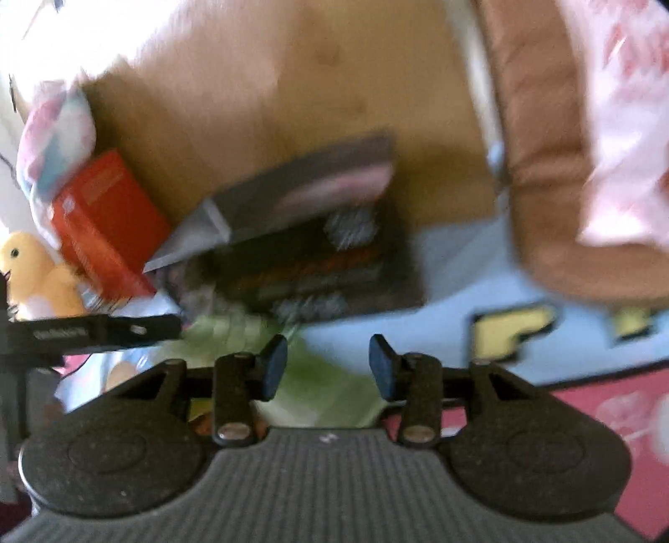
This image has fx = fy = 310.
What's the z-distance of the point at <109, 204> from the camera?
33.1 centimetres

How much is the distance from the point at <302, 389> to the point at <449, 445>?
13.9 centimetres

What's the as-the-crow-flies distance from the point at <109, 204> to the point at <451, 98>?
41.2 centimetres

